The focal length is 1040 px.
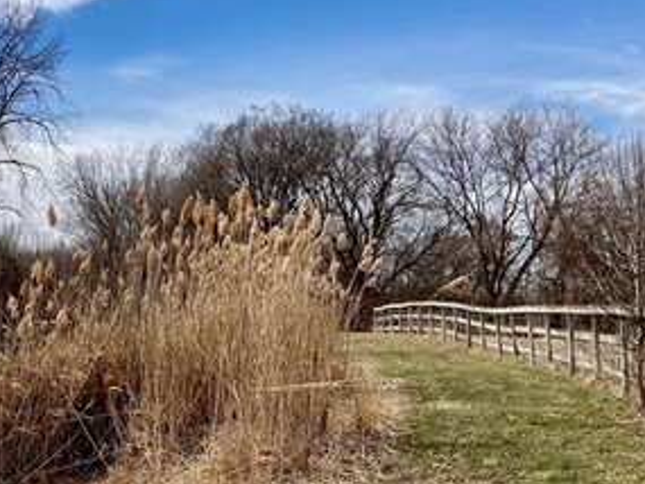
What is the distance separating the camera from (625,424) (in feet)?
30.0

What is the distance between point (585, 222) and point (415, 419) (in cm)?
467

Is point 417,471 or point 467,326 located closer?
point 417,471

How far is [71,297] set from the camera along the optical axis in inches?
365

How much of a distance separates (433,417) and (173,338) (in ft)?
8.22

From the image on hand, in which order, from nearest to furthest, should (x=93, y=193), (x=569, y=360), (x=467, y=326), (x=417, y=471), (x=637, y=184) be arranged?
1. (x=417, y=471)
2. (x=637, y=184)
3. (x=569, y=360)
4. (x=467, y=326)
5. (x=93, y=193)

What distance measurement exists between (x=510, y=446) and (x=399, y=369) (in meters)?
6.49

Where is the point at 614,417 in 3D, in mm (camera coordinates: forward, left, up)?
(9519, -2488, -1509)

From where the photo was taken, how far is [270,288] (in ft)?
27.9

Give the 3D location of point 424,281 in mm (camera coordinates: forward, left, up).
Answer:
(47141, -4387, -1728)

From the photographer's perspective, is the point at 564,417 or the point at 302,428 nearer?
the point at 302,428

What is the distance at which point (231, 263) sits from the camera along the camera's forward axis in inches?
347

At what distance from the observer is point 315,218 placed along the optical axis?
30.5 feet

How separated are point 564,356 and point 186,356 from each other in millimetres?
7273

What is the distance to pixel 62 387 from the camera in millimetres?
8446

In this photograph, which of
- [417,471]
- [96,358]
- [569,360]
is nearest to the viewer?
[417,471]

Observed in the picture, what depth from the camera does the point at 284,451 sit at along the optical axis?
290 inches

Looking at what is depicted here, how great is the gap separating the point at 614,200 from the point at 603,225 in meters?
0.29

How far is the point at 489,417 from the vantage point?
9.45 meters

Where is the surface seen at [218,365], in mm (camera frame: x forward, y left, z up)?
(8183, 822, -967)

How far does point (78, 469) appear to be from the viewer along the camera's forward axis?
8182mm

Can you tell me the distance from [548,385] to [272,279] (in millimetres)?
4923

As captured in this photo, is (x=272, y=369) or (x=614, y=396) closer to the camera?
(x=272, y=369)
